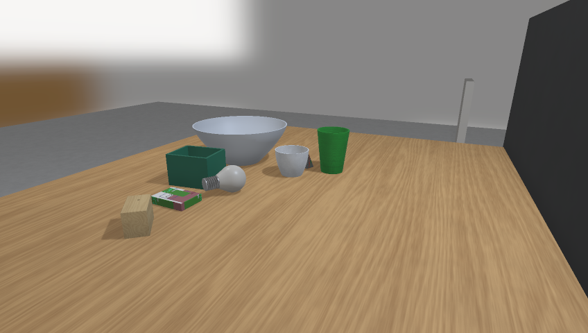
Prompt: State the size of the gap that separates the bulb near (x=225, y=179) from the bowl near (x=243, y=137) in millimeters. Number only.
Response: 84

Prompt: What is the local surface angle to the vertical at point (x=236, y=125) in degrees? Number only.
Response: 32

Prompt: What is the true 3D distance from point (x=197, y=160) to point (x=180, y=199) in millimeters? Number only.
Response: 98

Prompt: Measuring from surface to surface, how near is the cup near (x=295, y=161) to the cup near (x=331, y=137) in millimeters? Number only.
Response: 27

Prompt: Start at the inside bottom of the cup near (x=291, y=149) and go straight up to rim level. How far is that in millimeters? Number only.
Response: 54

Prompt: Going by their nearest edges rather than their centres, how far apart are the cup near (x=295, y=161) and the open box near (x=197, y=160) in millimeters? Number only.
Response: 110

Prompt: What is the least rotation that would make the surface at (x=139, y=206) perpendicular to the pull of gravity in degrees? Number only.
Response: 0

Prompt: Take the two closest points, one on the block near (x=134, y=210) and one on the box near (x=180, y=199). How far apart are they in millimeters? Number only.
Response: 37

